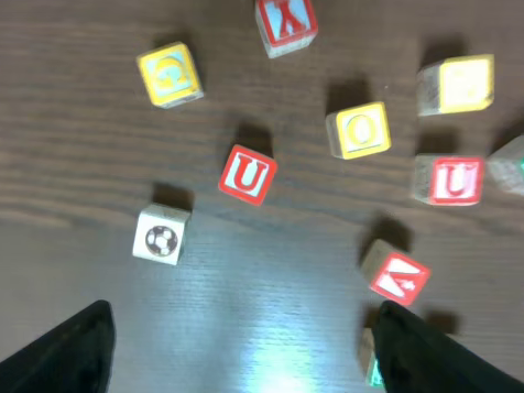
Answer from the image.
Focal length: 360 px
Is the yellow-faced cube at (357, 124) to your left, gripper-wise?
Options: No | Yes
No
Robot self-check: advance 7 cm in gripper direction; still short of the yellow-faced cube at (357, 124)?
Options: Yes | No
Yes
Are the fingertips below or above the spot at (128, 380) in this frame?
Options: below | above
above
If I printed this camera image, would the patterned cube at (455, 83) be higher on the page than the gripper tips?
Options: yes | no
yes
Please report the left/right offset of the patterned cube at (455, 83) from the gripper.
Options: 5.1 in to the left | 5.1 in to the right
5.1 in to the right
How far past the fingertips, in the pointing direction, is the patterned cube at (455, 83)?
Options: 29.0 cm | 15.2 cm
15.2 cm
